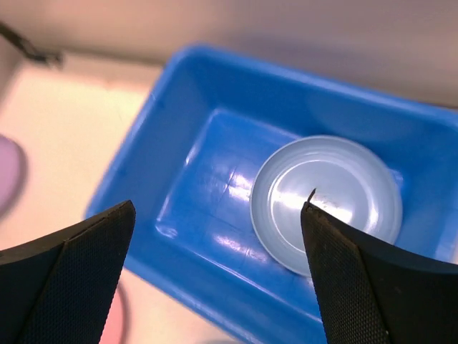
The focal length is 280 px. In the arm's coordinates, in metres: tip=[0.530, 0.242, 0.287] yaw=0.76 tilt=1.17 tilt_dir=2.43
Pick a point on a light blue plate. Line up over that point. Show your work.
Light blue plate: pixel (356, 189)
Spot straight below the gripper: (264, 236)
Error right in the picture ≈ 0.126 m
Error up in the picture ≈ 0.063 m
Picture right, in the arm's axes = (cos(yaw), sin(yaw)) = (cos(0.76), sin(0.76)) = (0.725, 0.689)
Picture up, in the arm's axes = (-sin(yaw), cos(yaw)) = (-0.689, 0.725)
Move = error right × picture right + error up × picture up = 0.126 × (0.725, 0.689) + 0.063 × (-0.689, 0.725) = (0.048, 0.132) m
Goal = tip + move = (0.530, 0.242) + (0.048, 0.132) = (0.578, 0.374) m
Distance to move = √(0.048² + 0.132²) = 0.140 m
Lined up to begin with (within 0.02 m)? 0.140 ≥ 0.02, so no
